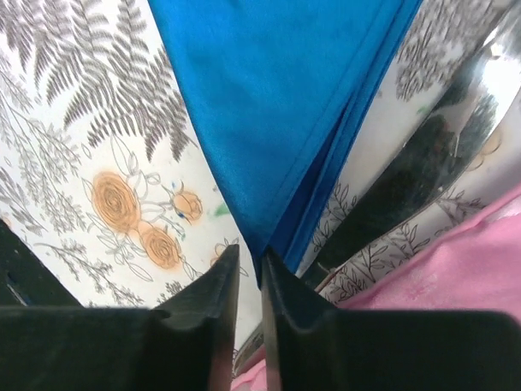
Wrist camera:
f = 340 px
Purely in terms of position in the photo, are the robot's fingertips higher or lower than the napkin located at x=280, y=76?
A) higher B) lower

B) lower

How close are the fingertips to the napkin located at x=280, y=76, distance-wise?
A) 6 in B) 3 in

B) 3 in

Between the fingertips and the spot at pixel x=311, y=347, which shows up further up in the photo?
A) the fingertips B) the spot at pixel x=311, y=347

A) the fingertips

